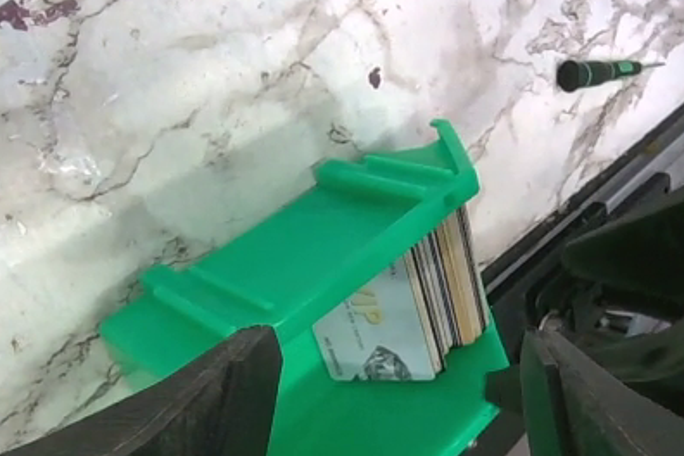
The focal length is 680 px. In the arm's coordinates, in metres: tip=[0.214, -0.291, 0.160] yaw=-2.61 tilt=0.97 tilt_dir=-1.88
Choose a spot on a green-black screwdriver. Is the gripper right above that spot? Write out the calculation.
Green-black screwdriver: pixel (574, 73)
Spot straight below the gripper: (111, 233)
Offset right in the image ≈ 0.286 m
Offset up in the image ≈ 0.051 m
Image right, in the arm's axes = (cos(yaw), sin(yaw)) = (cos(-2.61), sin(-2.61)) = (-0.862, -0.507)
Image up, in the arm's axes = (-sin(yaw), cos(yaw)) = (0.507, -0.862)
Move = offset right × image right + offset up × image up = 0.286 × (-0.862, -0.507) + 0.051 × (0.507, -0.862) = (-0.221, -0.189) m
Goal = tip + move = (0.214, -0.291) + (-0.221, -0.189) = (-0.007, -0.480) m
Distance to move = √((-0.221)² + (-0.189)²) = 0.291 m
Lined up (within 0.02 m)? 0.291 ≥ 0.02, so no
